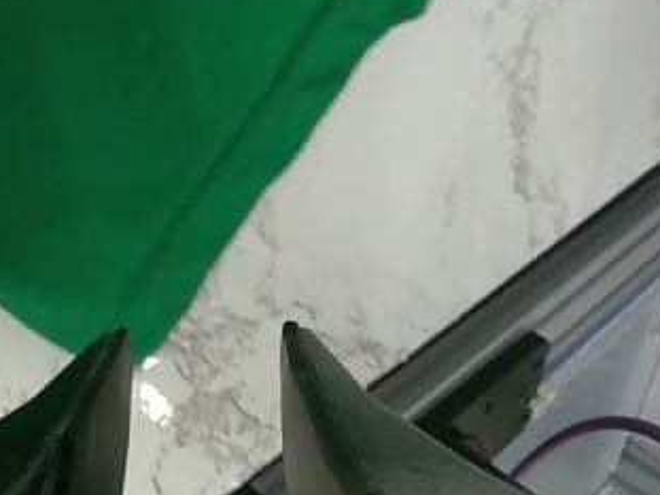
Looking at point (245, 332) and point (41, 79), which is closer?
point (41, 79)

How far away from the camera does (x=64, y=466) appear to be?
3.30 inches

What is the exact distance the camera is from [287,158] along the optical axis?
0.212m

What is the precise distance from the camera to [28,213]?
164 millimetres

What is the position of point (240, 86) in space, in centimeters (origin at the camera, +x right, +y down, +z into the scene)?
(-2.1, -3.8, 19.4)

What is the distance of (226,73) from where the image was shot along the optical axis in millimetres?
188

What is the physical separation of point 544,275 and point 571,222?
2.9cm

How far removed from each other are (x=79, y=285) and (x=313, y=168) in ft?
0.274

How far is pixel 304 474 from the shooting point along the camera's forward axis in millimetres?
107

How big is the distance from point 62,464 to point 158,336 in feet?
0.402

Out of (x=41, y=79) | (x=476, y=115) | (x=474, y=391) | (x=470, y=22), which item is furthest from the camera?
(x=474, y=391)

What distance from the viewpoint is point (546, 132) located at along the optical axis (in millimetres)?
344

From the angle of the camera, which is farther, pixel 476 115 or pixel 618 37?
pixel 618 37

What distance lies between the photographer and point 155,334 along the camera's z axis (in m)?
0.205

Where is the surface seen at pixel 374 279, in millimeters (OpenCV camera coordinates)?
(15, 11, 297)

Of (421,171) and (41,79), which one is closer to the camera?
(41,79)

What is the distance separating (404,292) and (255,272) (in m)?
0.090

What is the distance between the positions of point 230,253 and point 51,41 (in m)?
0.092

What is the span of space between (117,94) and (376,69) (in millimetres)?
95

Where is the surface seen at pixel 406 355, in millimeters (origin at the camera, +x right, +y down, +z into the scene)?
(30, 44, 343)

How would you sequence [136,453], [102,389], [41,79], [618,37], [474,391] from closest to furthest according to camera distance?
[102,389] < [41,79] < [136,453] < [618,37] < [474,391]

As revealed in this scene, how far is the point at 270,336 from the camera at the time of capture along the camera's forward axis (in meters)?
0.264

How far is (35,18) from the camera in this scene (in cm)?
14.6
